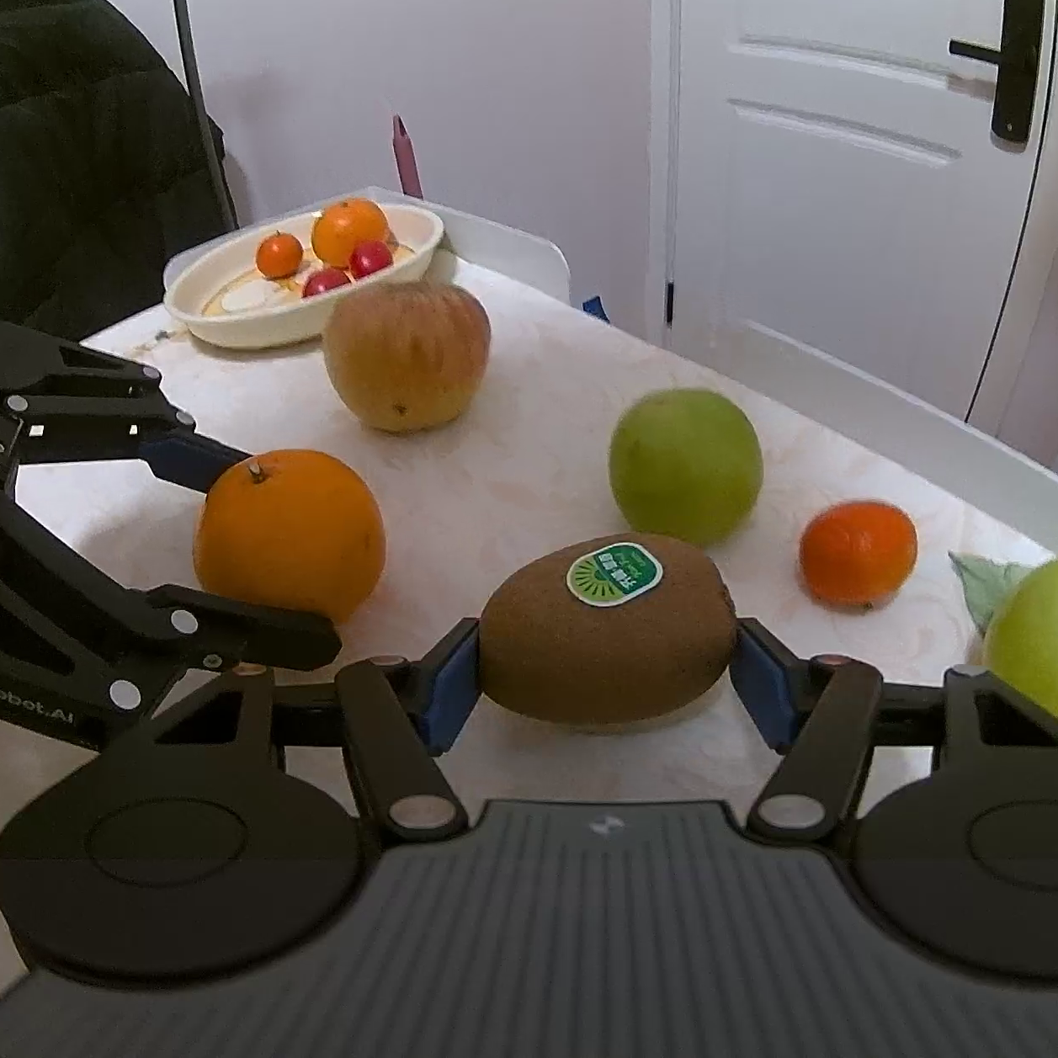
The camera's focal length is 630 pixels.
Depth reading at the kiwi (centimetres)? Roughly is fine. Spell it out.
Twelve centimetres
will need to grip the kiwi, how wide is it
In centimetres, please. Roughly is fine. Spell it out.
Five centimetres
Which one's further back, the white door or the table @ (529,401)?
The white door
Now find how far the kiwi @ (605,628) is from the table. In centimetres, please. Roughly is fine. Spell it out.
Eighteen centimetres
